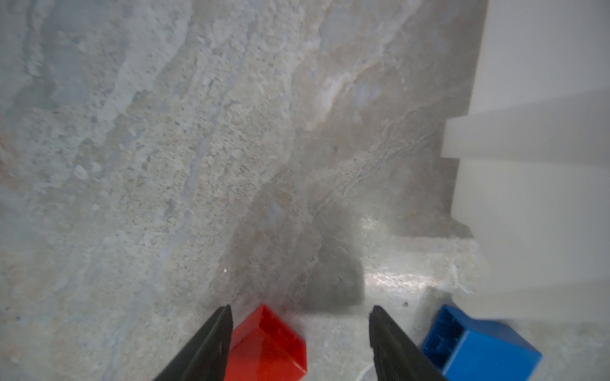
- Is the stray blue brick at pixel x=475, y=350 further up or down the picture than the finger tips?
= down
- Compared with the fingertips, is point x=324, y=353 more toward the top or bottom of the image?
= bottom
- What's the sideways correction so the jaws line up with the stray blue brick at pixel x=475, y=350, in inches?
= right by 2.9
